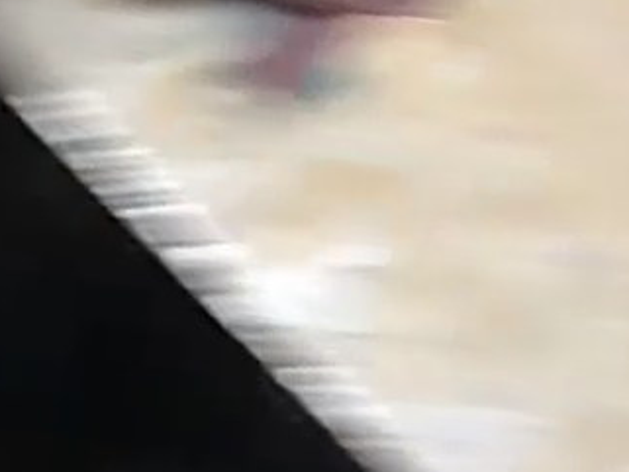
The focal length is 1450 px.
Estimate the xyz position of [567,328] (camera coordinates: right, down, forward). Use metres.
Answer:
(0.094, 0.034, 0.536)

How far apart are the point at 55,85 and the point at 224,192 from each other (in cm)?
8.7

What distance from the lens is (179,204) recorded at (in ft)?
1.88

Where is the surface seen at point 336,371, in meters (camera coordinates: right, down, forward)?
(0.008, 0.048, 0.522)

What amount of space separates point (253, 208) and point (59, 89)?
98 mm

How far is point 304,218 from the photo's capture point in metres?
0.58

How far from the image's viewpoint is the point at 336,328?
54.4cm

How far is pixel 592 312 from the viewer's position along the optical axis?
538mm

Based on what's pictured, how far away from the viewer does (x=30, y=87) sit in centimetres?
59.9

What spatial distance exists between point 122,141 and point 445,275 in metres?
0.14

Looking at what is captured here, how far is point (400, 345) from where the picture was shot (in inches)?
21.15

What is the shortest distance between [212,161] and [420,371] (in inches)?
5.08

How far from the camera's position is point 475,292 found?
553 mm

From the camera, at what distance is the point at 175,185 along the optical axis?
0.58m

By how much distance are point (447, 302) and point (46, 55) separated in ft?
0.67

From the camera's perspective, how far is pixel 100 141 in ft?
1.93

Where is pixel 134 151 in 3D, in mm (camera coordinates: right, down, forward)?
(-73, -34, 587)
